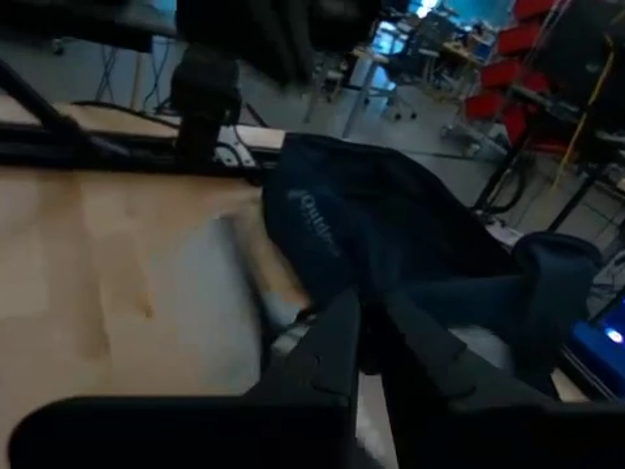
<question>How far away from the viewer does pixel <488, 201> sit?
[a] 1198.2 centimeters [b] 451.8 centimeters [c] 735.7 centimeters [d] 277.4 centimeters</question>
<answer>d</answer>
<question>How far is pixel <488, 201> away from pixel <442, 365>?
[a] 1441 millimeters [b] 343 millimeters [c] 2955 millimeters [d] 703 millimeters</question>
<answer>c</answer>
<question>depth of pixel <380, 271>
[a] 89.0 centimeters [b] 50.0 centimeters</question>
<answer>b</answer>
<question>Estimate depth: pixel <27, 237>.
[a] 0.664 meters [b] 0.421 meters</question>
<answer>b</answer>
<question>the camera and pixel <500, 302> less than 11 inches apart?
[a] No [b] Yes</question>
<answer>a</answer>
